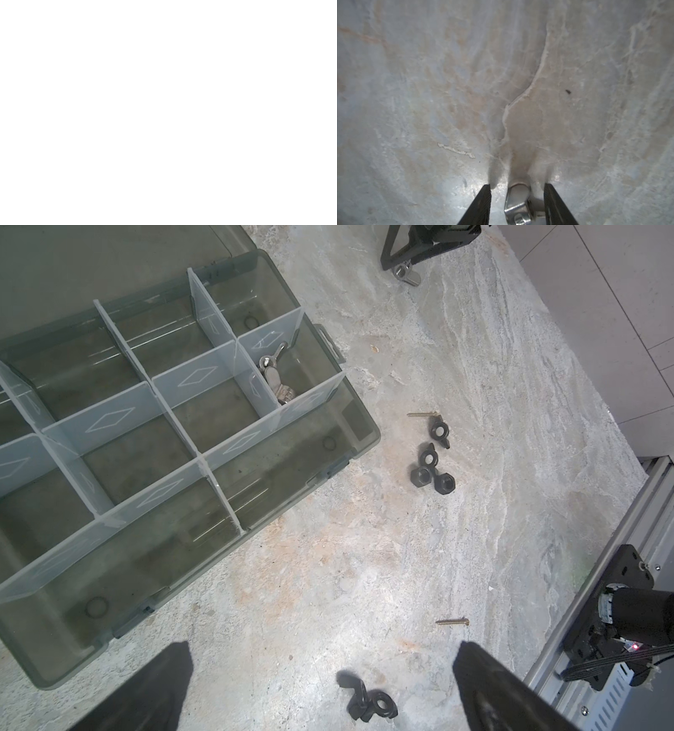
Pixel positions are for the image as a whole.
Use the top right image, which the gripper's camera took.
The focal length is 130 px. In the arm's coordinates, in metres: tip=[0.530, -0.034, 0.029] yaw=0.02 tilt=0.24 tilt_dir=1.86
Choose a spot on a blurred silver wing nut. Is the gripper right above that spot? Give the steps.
Blurred silver wing nut: pixel (518, 203)
Spot straight below the gripper: (515, 190)
Error right in the image ~ 0.002 m
Error up in the image ~ -0.008 m
Image right, in the arm's axes = (cos(yaw), sin(yaw)) = (cos(0.02), sin(0.02)) = (1.000, 0.020)
Image up, in the arm's axes = (-sin(yaw), cos(yaw)) = (-0.020, 1.000)
Move = error right * image right + error up * image up = 0.002 * (1.000, 0.020) + (-0.008) * (-0.020, 1.000) = (0.002, -0.008) m
Goal = tip + move = (0.530, -0.034) + (0.002, -0.008) = (0.532, -0.042) m
Distance to move = sqrt(0.002**2 + (-0.008)**2) = 0.008 m
Lined up (within 0.02 m)? 0.008 < 0.02, so yes
